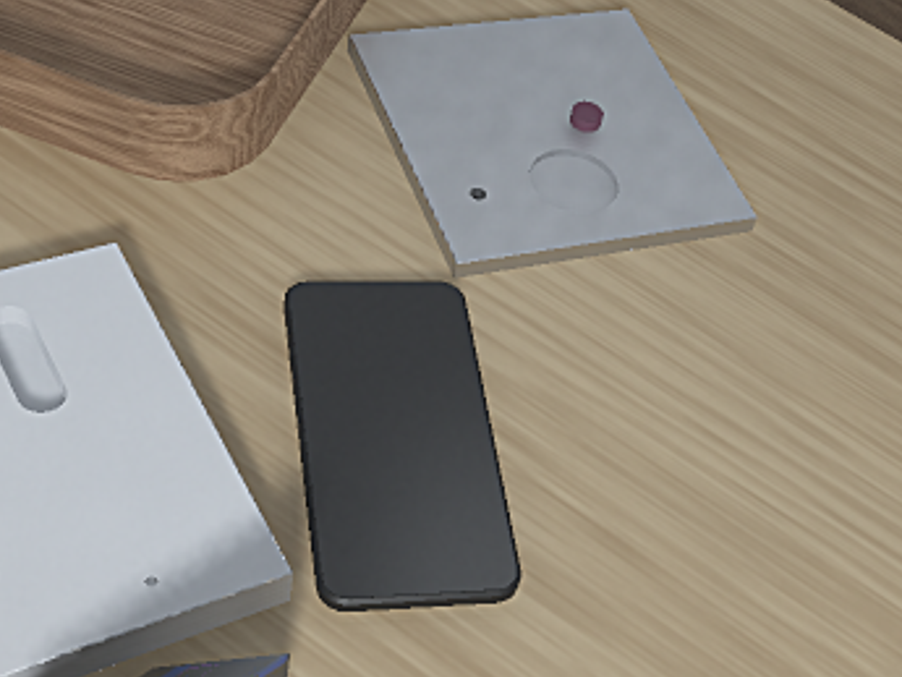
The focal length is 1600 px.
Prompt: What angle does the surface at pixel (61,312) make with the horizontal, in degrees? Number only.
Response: 0

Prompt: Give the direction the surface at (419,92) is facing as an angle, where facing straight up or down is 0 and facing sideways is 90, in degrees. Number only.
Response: 0

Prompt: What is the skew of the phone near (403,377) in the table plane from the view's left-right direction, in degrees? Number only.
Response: 82

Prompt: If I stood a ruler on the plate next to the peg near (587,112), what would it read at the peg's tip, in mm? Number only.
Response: 6

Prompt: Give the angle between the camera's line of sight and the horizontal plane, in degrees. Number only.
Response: 48

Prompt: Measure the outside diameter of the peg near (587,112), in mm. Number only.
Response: 15

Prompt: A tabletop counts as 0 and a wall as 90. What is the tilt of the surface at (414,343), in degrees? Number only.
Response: 0

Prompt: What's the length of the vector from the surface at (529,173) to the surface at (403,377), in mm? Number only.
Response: 140

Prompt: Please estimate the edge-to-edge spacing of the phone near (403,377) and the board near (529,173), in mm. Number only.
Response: 10

